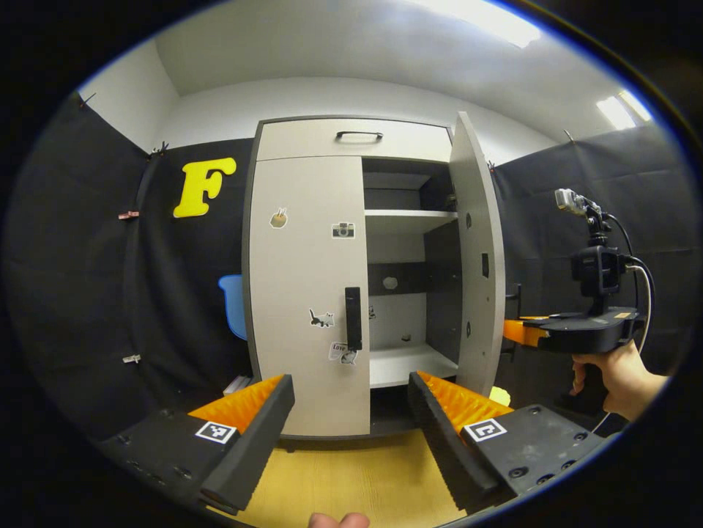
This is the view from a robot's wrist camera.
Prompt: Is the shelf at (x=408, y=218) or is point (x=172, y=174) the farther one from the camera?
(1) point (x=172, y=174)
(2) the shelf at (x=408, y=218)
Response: (1) point (x=172, y=174)

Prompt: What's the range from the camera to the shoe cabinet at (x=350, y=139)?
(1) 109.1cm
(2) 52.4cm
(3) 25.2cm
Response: (2) 52.4cm

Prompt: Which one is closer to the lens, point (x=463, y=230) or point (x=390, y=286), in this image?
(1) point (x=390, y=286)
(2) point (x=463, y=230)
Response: (2) point (x=463, y=230)

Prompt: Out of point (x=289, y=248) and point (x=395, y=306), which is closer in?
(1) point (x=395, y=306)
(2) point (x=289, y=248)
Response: (2) point (x=289, y=248)

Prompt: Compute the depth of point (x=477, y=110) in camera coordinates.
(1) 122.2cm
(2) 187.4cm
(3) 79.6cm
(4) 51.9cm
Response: (1) 122.2cm

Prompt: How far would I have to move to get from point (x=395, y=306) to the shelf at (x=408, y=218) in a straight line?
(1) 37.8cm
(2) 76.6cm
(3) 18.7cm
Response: (1) 37.8cm

